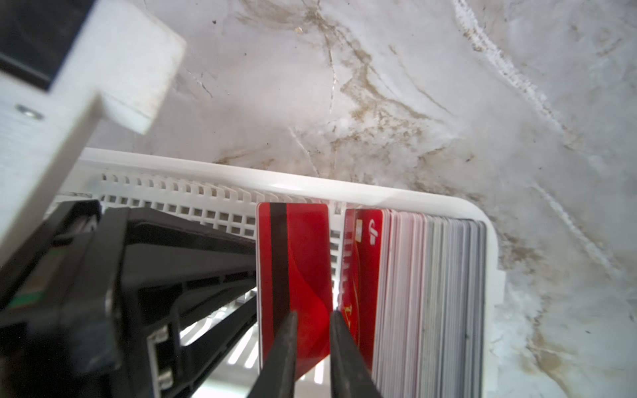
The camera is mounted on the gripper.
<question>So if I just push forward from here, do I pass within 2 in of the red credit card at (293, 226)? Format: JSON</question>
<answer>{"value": true}</answer>
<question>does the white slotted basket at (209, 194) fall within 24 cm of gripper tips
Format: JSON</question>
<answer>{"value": true}</answer>
